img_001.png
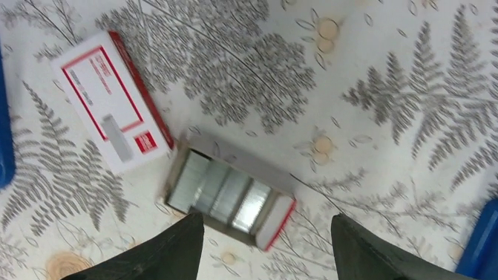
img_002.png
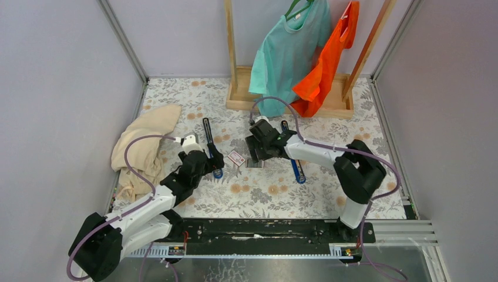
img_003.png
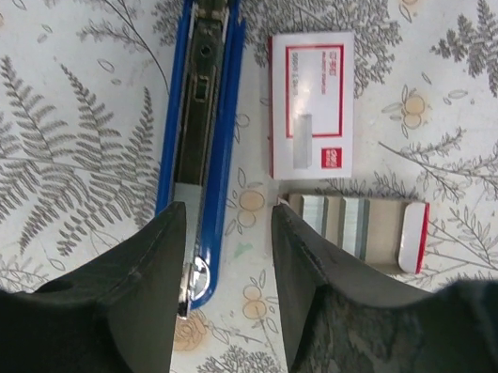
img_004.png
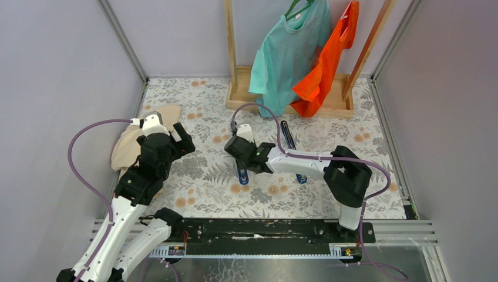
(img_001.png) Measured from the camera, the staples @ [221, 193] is 7 inches away.
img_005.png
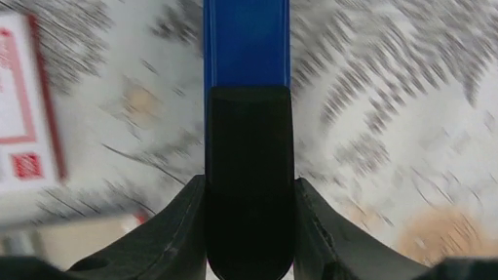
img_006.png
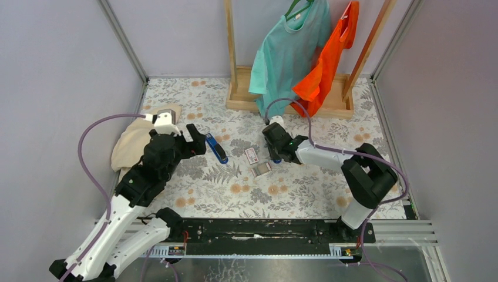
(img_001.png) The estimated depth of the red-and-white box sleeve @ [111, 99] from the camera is 7 inches.
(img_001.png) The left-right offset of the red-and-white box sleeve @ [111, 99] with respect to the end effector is 3 inches left.
